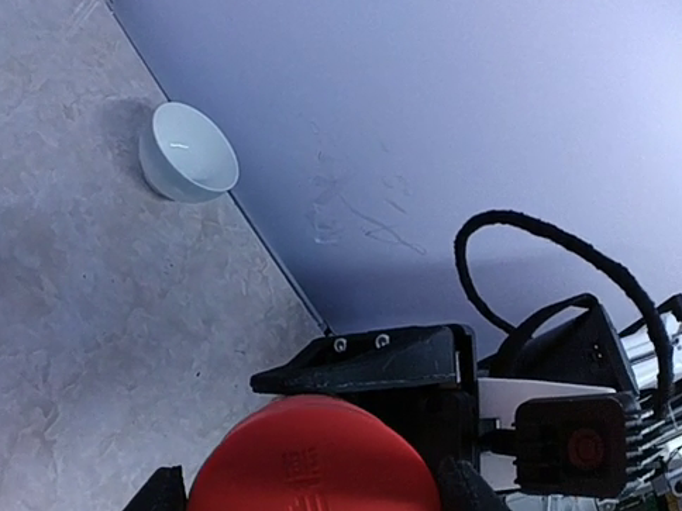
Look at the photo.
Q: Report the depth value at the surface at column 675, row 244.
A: 55.0cm.
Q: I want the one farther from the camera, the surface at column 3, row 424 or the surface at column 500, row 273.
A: The surface at column 500, row 273.
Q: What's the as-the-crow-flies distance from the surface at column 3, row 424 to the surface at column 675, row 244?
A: 73.2cm.
